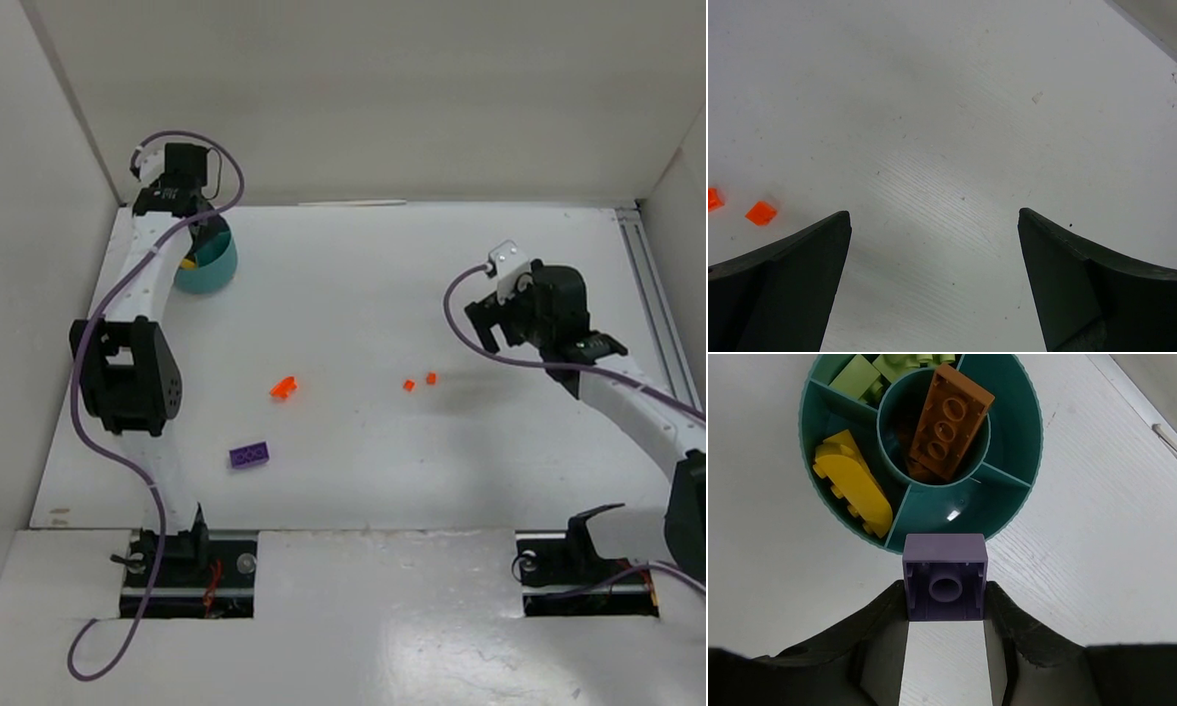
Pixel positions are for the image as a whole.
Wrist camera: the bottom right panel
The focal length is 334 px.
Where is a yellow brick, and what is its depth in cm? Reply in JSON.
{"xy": [852, 482], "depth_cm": 20.0}
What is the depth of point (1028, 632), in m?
0.087
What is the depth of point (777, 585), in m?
0.285
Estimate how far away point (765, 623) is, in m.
0.288
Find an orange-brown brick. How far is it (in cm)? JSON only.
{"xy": [949, 418], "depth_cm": 18.0}
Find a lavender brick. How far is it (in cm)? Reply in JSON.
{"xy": [944, 576], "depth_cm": 12.9}
